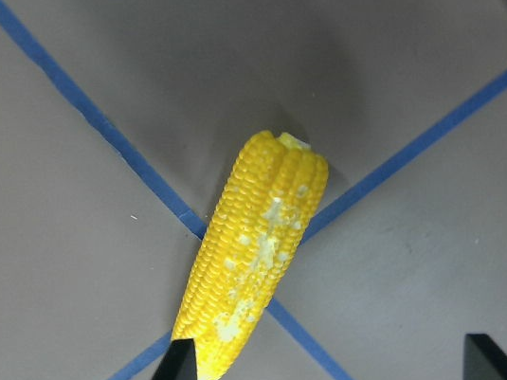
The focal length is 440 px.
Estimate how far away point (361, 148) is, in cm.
27.3
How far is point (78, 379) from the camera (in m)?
0.296
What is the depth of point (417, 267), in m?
0.296
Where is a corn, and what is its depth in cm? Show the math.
Location: (276, 184)
Opposite edges: (201, 246), (279, 280)
Size in the image = sqrt((279 - 201)^2 + (280 - 246)^2) = 85 px
Actual size: about 4.8 cm
Depth = focal length * actual size / size in the image = 440 * 4.8 / 85 = 24.8 cm
